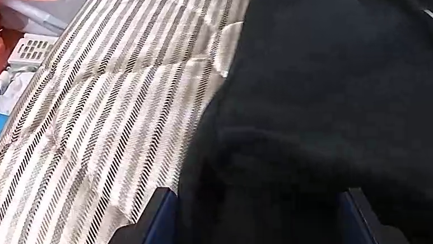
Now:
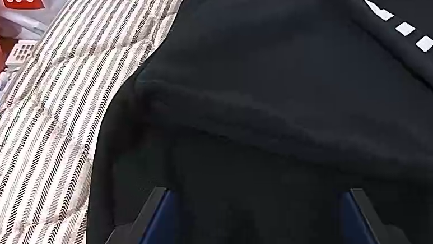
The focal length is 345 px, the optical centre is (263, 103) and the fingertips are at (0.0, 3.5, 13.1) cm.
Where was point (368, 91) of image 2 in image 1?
out of view
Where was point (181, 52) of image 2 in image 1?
[266, 83]
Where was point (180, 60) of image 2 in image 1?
[268, 97]
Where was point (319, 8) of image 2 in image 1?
[405, 32]
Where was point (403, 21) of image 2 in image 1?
out of view
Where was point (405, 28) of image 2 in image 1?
out of view
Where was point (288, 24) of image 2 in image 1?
[379, 51]
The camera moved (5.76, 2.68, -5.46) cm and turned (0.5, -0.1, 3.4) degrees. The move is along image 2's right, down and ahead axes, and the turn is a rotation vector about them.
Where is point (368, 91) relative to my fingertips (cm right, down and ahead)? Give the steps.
In image 1: out of view, so can't triangulate
Estimated depth ≈ 25.8 cm
Right of the camera ≈ 8.1 cm
Down from the camera ≈ -0.9 cm
Offset = (right, down, depth) - fingertips = (8.1, -0.9, 25.8) - (0.0, 3.5, 13.1) = (8.1, -4.4, 12.7) cm
Is that point where the fingertips would close? no
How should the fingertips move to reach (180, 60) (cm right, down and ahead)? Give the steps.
In image 1: (268, 97)
Lens distortion: small
With the camera's turn undone = (268, 97) rotated by (-0.5, 0.1, -3.4) degrees = (268, 100)
Parallax in x = 268 - 180 = 88 px
Pixels from centre = 268 - 263 = 5 px
Depth = (focal length × move right - pixels from centre × move ahead) / parallax = (345 × 5.76 - 5 × (-5.46)) / 88 = (1987.2 - (-27.3)) / 88 = 2014.5 / 88 = 22.9 cm
Right of the camera ≈ -5.7 cm
Down from the camera ≈ -2.9 cm
Offset = (right, down, depth) - fingertips = (-5.7, -2.9, 22.9) - (0.0, 3.5, 13.1) = (-5.7, -6.4, 9.8) cm
Is that point where the fingertips would close? no
